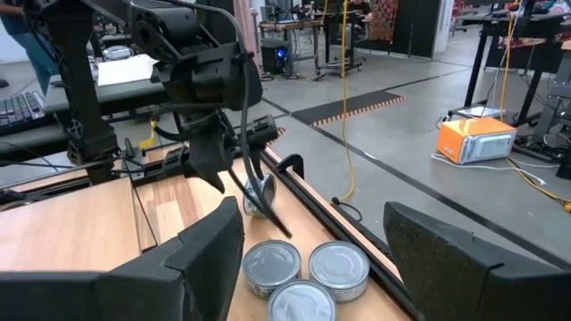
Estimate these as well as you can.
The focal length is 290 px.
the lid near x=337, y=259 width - 3 in
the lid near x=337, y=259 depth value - 17 in
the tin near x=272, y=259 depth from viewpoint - 17 in
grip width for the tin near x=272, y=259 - 3 in
